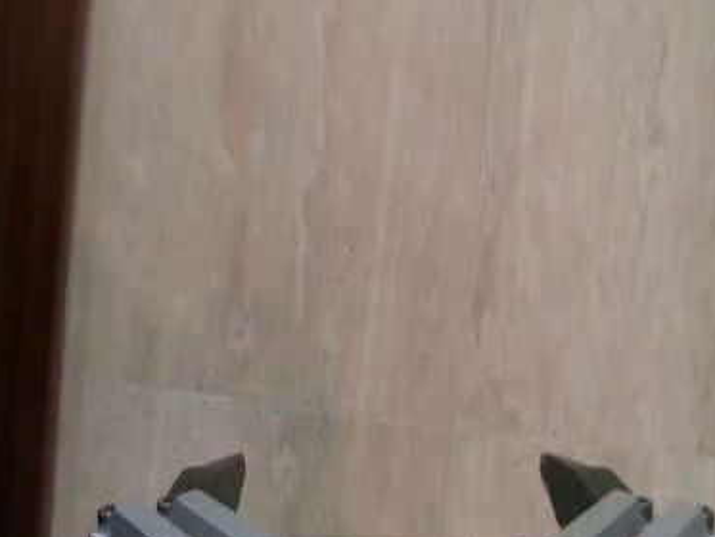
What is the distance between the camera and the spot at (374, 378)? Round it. Approx. 38 centimeters
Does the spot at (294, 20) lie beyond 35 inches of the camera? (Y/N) N
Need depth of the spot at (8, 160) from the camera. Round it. Approx. 33 centimeters
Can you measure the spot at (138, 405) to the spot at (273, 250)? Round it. Approx. 10 centimeters
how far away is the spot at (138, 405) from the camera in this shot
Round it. Approx. 37 centimeters
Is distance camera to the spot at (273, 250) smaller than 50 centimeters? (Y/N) Y
